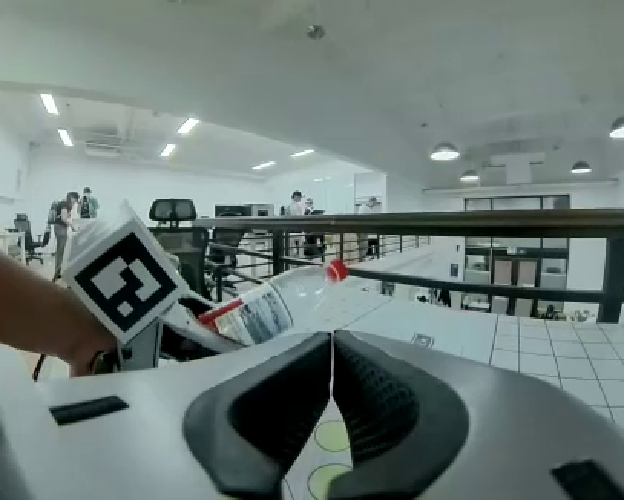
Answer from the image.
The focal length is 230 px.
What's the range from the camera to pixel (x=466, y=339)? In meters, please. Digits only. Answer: 0.405
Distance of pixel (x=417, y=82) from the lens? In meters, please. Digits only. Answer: 3.092
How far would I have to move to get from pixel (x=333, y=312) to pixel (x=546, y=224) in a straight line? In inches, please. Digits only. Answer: 24.7
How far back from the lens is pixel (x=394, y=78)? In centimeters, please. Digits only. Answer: 310.9
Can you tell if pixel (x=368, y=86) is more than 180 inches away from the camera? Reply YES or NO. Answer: NO
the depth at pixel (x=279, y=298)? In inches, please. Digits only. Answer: 10.1
